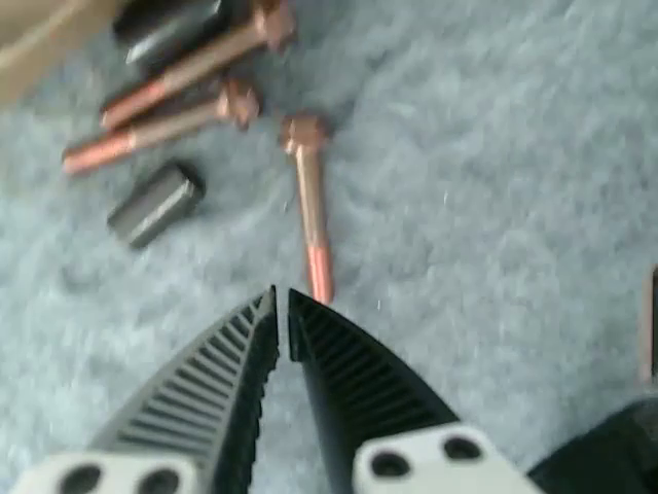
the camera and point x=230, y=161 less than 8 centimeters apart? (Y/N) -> N
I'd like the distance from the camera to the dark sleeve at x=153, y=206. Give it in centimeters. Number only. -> 17.2
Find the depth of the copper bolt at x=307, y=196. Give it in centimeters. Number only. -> 17.1
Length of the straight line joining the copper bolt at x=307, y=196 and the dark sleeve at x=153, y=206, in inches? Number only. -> 2.2
